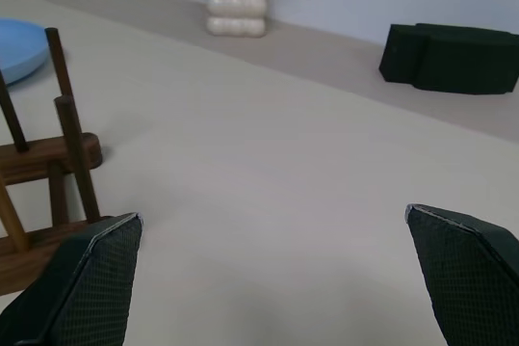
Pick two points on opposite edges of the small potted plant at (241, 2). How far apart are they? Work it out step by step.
True span ≈ 8.4 cm
Endpoints: (208, 2), (267, 3)
Span in pixels = √((267 - 208)² + (3 - 2)²) = 59 px
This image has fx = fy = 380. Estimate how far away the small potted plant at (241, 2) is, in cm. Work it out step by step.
Distance = focal length × true span / span in pixels = 380 × 8.4 / 59 = 54.1 cm
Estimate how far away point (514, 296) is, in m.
0.06
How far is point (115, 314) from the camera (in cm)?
8.0
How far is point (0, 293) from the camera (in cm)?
19.3
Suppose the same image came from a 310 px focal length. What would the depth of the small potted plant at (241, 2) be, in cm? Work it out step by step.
Distance = focal length × true span / span in pixels = 310 × 8.4 / 59 = 44.1 cm
